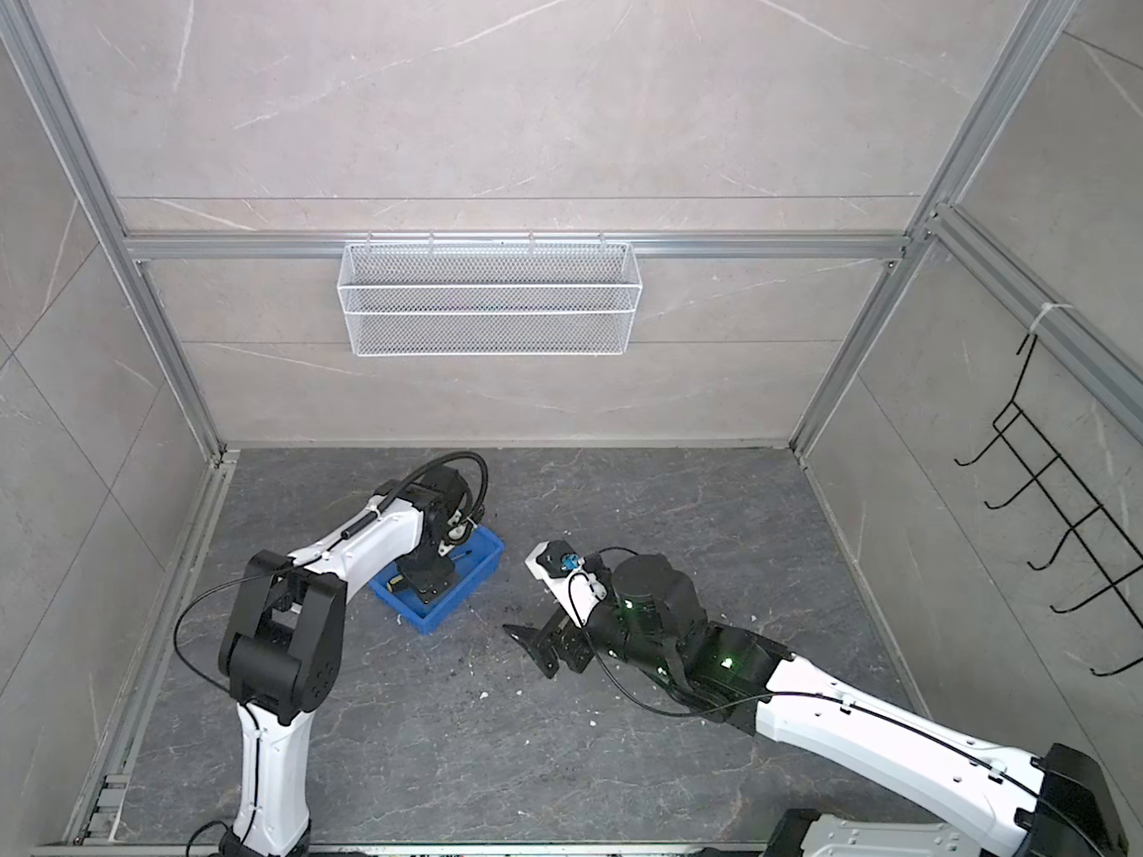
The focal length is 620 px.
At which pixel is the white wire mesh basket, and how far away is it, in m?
(431, 290), 0.929 m
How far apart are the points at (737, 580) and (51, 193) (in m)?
1.165
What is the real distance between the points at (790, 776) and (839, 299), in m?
0.758
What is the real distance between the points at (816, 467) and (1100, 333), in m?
0.583
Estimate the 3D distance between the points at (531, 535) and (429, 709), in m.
0.355
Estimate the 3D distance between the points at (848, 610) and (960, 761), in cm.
61.6
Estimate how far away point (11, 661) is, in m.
0.746
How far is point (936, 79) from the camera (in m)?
0.791
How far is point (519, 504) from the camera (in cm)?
114.3
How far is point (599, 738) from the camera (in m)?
0.871
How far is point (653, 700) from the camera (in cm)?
90.5
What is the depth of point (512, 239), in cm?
91.5
